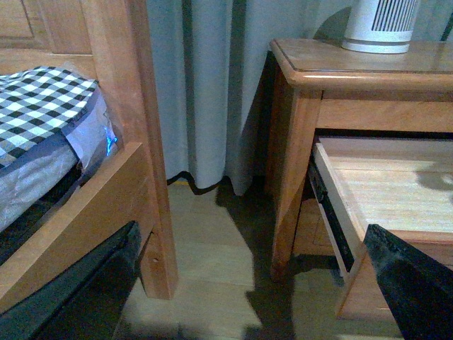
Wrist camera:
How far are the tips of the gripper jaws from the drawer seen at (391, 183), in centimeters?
About 35 cm.

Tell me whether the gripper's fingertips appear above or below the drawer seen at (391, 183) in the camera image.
Below.

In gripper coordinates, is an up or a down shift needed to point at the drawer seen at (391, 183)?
Down.

